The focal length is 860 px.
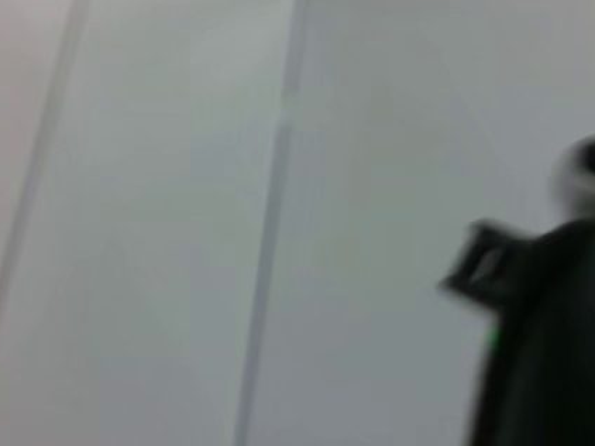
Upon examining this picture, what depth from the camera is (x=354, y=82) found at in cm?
101.4

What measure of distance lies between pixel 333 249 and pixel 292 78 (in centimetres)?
23.3

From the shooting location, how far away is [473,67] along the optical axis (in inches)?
38.57

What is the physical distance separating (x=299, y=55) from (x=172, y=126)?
1.019ft

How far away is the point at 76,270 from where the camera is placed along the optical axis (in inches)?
25.44

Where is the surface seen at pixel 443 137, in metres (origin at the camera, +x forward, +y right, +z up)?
(0.951, 0.160, 0.093)

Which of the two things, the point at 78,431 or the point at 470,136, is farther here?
the point at 470,136

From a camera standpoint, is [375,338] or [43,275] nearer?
[43,275]

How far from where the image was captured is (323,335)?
88.7cm

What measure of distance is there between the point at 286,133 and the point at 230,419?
1.122 ft

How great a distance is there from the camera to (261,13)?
98.0 centimetres

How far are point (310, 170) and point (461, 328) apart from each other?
0.832 ft

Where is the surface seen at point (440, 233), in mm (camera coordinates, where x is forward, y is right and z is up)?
(903, 149, -11)

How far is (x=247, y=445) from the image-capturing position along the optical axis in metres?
0.854

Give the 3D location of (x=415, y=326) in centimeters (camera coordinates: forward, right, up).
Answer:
(86.6, 11.8, -10.5)

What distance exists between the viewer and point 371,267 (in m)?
0.907

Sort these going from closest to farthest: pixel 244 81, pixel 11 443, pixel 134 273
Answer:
pixel 11 443
pixel 134 273
pixel 244 81

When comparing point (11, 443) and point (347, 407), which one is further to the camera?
point (347, 407)

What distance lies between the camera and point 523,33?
98.1cm

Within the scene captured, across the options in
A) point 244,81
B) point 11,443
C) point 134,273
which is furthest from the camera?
point 244,81

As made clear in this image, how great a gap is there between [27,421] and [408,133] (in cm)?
54.4

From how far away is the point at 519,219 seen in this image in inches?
34.89

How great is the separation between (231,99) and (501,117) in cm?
29.2
